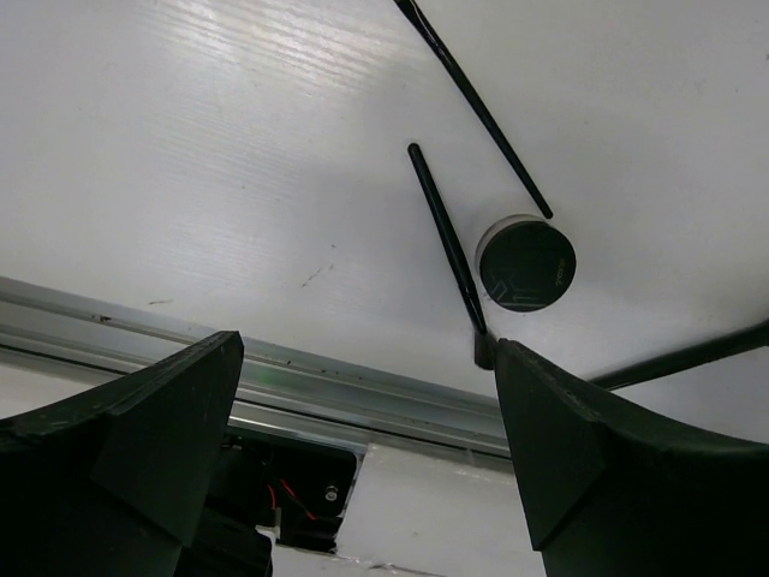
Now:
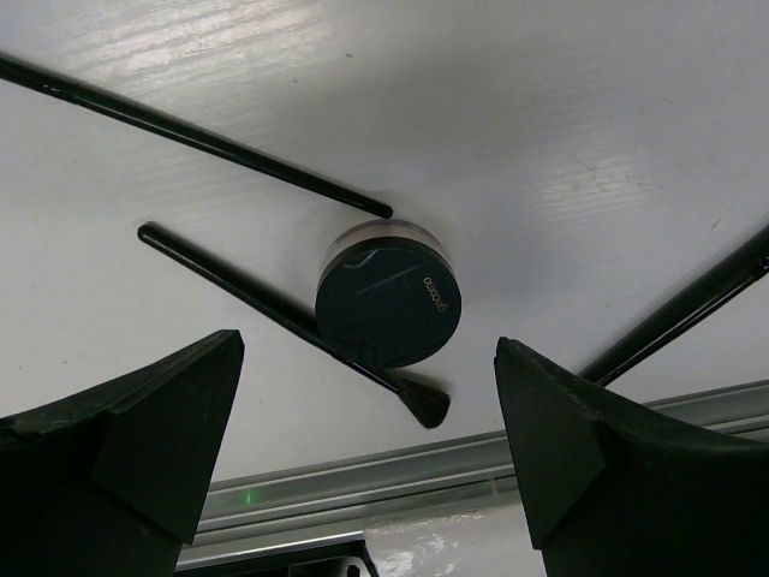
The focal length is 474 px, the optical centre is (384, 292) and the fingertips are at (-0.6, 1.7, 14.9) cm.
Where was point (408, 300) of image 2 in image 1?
[544, 268]
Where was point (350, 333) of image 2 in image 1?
[502, 272]
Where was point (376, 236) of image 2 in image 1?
[545, 223]
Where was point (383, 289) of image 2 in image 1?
[537, 254]
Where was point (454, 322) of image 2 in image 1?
[558, 296]
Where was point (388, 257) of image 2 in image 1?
[552, 237]
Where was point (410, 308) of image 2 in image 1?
[542, 274]
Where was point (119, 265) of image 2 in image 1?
[379, 157]
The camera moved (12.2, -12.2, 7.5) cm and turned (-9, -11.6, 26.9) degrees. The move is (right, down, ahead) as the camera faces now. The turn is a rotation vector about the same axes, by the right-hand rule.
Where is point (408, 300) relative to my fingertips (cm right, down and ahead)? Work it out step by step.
Same point in image 1: (544, 268)
Lens distortion: small
With the camera's turn undone = (544, 268) rotated by (9, 11.6, -26.9) degrees = (613, 85)
Disparity in y = 85 − 300 = -215 px
Pixels from centre = 85 − 292 = -207 px
Depth = (focal length × move down − pixels from centre × move ahead) / disparity = (474 × (-12.2) − (-207) × 7.5) / (-215) = (-5782.8 − (-1552.5)) / (-215) = -4230.3 / (-215) = 19.7 cm
Right of the camera = (x − centre x) × depth / focal length = (408 − 384) × 19.7 / 474 = 1.0 cm
Down from the camera = (y − centre y) × depth / focal length = (300 − 292) × 19.7 / 474 = 0.3 cm
Offset = (right, down, depth) − fingertips = (1.0, 0.3, 19.7) − (-0.6, 1.7, 14.9) = (1.6, -1.4, 4.8) cm
Between the fingers? no
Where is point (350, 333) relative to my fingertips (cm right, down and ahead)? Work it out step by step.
Same point in image 1: (502, 272)
Lens distortion: small
With the camera's turn undone = (502, 272) rotated by (9, 11.6, -26.9) degrees = (569, 114)
Disparity in x = 569 − 350 = 219 px
Pixels from centre = 569 − 384 = 185 px
Depth = (focal length × move right − pixels from centre × move ahead) / disparity = (474 × 12.2 − 185 × 7.5) / 219 = (5782.8 − 1387.5) / 219 = 4395.3 / 219 = 20.1 cm
Right of the camera = (x − centre x) × depth / focal length = (350 − 384) × 20.1 / 474 = -1.4 cm
Down from the camera = (y − centre y) × depth / focal length = (333 − 292) × 20.1 / 474 = 1.7 cm
Offset = (right, down, depth) − fingertips = (-1.4, 1.7, 20.1) − (-0.6, 1.7, 14.9) = (-0.8, 0.0, 5.2) cm
Between the fingers? no
